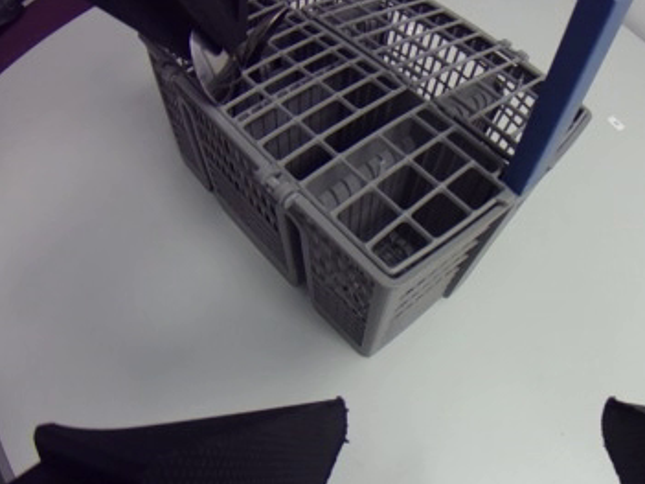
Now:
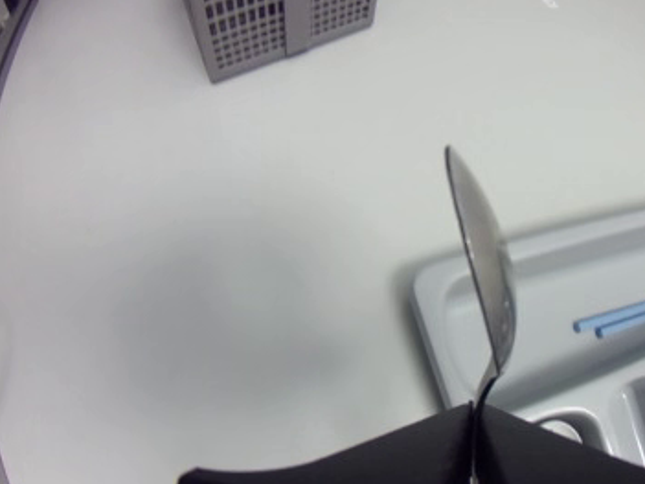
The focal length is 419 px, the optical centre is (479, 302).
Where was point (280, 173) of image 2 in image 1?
[517, 454]
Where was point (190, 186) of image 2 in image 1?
out of view
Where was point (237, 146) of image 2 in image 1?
[454, 437]
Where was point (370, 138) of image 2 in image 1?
[575, 382]
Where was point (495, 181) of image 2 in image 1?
out of view
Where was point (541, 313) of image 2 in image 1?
out of view
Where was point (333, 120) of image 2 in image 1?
[535, 372]
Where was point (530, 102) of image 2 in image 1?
out of view
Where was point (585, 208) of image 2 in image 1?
out of view
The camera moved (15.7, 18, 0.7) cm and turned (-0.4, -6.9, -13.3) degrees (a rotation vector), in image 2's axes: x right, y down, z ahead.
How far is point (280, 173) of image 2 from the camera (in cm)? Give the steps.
Match in image 1: (517, 454)
Lens distortion: too large to triangulate
Estimated depth ≈ 23.5 cm
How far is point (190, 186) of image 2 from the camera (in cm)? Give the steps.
Match in image 1: out of view, so can't triangulate
Estimated depth ≈ 21.5 cm
